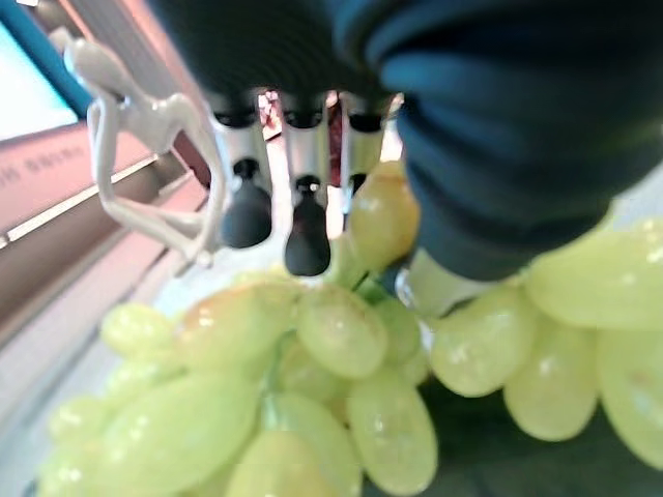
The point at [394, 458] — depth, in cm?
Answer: 9.4 cm
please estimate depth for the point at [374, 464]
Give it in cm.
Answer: 9.4 cm
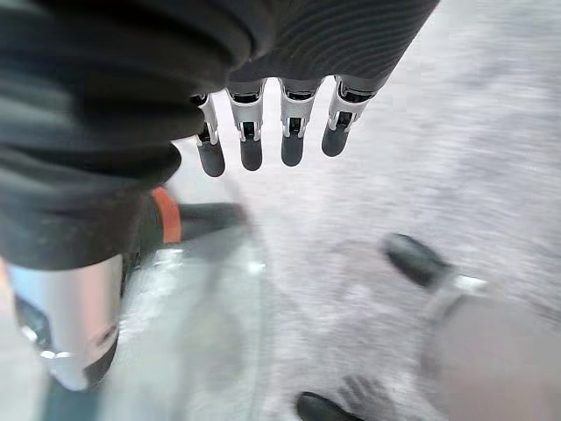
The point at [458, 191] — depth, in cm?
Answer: 55.8 cm
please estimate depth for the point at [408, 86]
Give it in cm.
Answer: 61.8 cm
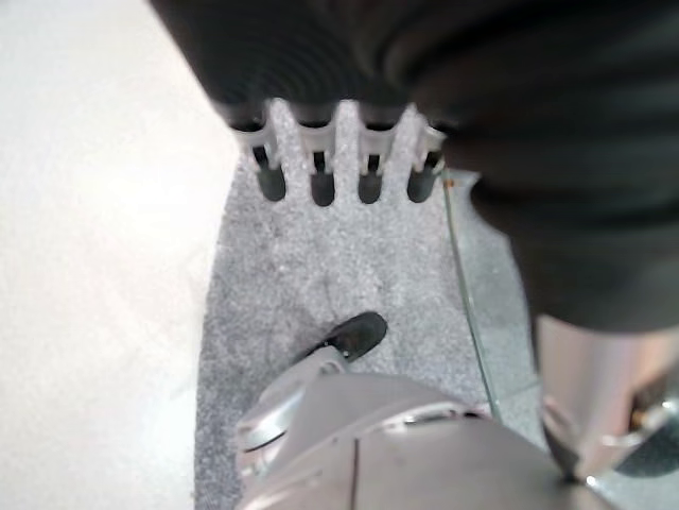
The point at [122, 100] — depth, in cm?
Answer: 71.6 cm
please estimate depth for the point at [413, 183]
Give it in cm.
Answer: 16.5 cm
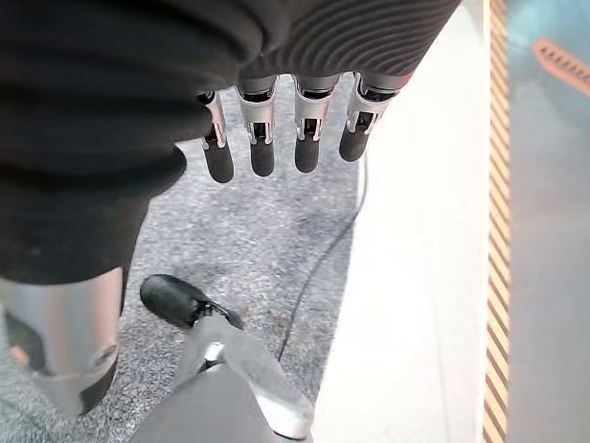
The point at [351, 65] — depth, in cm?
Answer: 9.6 cm
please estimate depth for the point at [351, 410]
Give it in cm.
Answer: 62.5 cm
